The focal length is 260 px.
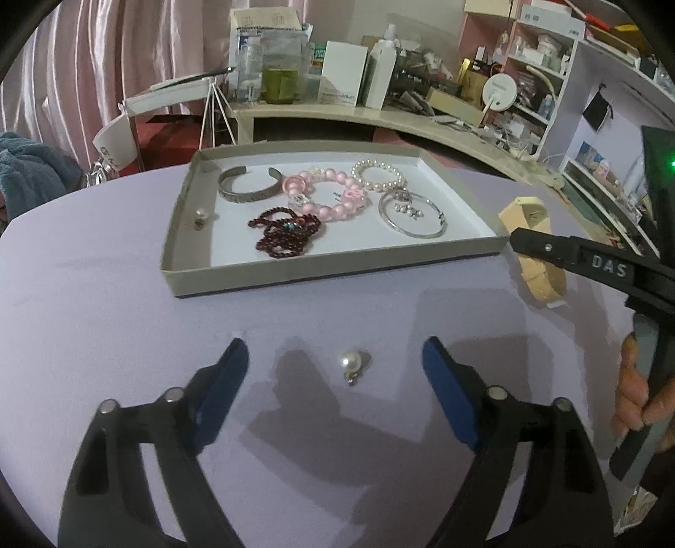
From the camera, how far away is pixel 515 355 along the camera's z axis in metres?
0.158

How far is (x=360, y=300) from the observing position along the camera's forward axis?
0.173 m

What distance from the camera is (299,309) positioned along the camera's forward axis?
16.2cm

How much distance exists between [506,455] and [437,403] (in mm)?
93

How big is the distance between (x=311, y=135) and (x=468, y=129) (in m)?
0.552

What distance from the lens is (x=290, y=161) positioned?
0.282m

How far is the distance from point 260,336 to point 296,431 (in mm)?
59

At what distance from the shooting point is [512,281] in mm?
211

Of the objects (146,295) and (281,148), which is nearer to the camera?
(146,295)

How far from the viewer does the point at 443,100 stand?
69.5 centimetres

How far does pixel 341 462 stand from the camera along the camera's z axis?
105 millimetres

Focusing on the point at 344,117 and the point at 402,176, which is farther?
the point at 344,117

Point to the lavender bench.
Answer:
(106, 304)

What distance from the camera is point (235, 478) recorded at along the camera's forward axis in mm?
90

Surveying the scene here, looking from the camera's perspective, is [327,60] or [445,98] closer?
[327,60]

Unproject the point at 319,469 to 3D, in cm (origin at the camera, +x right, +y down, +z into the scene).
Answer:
(-0.8, 9.5, 10.1)

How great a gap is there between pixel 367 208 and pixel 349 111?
0.480 meters

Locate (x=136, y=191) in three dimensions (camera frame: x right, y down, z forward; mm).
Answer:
(-234, -99, 224)
